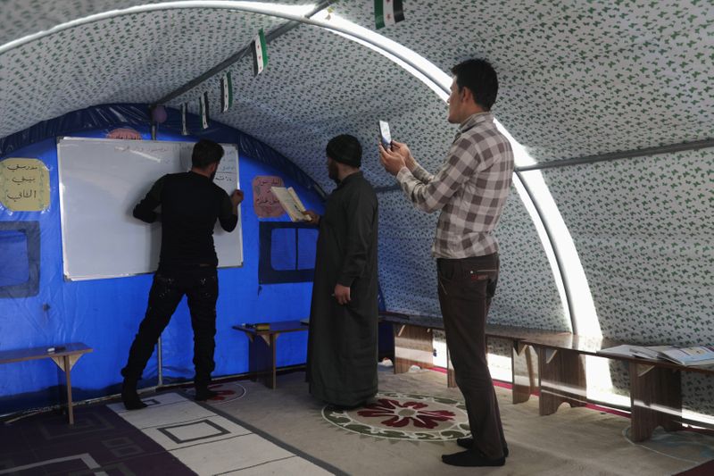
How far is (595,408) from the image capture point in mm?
3848

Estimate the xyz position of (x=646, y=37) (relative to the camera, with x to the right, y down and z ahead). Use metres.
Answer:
(1.16, -0.80, 2.40)

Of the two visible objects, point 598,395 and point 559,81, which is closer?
point 559,81

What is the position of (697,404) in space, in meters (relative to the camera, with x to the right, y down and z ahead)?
(1.92, 0.94, 3.39)

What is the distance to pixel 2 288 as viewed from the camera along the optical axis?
387 centimetres

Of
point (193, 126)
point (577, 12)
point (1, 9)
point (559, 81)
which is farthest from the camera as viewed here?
point (193, 126)

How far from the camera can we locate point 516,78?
9.90 ft

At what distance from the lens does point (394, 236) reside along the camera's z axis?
5051mm

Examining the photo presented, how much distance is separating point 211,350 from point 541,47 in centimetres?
282

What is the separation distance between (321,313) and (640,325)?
194 cm

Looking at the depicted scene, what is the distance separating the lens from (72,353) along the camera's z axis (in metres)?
3.65

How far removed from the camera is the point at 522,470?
276 cm

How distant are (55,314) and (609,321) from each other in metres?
3.65

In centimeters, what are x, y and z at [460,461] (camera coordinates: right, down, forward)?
(48, 104, 279)

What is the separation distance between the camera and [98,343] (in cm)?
421

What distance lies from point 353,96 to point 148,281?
2045mm

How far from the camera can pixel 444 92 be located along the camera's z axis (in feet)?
11.6

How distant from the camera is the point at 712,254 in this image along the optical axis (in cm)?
310

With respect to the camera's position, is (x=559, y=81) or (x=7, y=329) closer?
(x=559, y=81)

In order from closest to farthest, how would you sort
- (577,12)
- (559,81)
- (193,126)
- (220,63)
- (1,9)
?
(1,9)
(577,12)
(559,81)
(220,63)
(193,126)

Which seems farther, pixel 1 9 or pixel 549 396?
pixel 549 396

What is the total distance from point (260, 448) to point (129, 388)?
1253 millimetres

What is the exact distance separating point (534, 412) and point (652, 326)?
2.93ft
